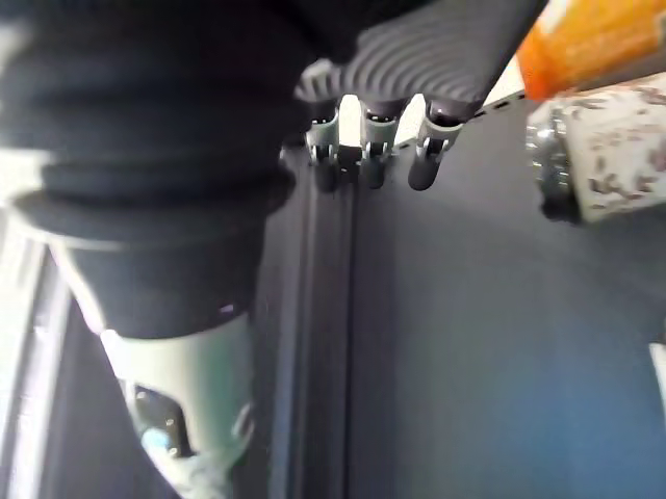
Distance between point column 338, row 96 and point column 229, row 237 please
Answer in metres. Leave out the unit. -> 0.047
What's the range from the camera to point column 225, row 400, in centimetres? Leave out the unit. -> 8.1
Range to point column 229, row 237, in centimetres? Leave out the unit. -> 5.8
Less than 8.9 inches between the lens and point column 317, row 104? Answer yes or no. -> Yes
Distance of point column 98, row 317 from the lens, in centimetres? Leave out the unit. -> 6.2
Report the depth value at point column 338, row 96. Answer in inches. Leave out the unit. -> 3.1
